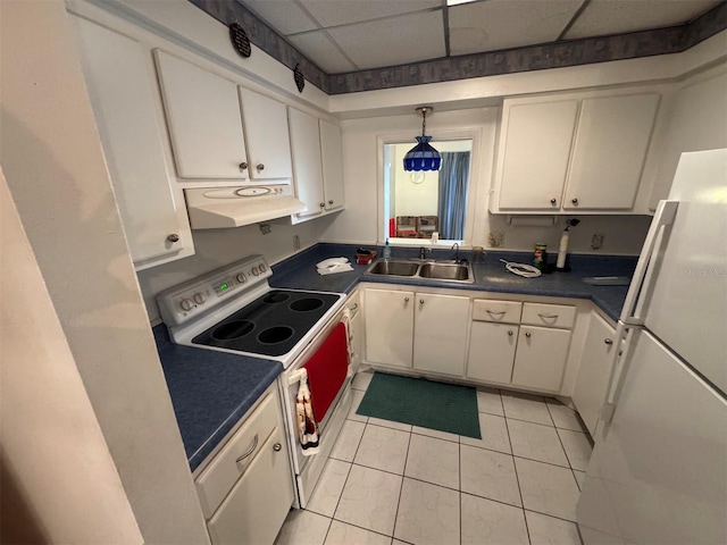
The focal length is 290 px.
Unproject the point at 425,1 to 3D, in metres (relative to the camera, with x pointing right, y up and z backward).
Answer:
(0.29, 1.25, -1.33)

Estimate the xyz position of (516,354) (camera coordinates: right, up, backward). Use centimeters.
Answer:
(107, -58, -202)

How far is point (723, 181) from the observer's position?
28.5 inches

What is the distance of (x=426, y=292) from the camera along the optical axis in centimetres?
207

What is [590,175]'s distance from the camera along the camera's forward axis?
1827 mm

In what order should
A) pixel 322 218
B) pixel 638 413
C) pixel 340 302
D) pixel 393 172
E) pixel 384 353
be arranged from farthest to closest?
pixel 393 172, pixel 322 218, pixel 384 353, pixel 340 302, pixel 638 413

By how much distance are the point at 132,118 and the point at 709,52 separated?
2.50m

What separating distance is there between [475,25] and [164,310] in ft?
6.96

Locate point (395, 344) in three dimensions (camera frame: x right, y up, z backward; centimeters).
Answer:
(25, -57, -226)

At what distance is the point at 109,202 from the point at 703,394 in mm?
1332

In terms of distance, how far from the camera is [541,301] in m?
1.86

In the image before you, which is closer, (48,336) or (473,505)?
(48,336)

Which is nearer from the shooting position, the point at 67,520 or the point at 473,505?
the point at 67,520

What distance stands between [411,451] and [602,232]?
2059mm

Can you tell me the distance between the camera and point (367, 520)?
1.41 m

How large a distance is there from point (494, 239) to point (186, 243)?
7.12 feet

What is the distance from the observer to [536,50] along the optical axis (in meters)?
1.75

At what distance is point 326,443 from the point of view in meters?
1.66

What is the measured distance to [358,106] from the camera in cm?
214

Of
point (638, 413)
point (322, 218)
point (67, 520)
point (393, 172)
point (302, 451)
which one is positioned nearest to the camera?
point (67, 520)

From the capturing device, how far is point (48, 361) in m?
0.40

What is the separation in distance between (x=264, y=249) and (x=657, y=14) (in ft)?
8.22

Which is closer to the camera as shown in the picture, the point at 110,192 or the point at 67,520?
the point at 110,192
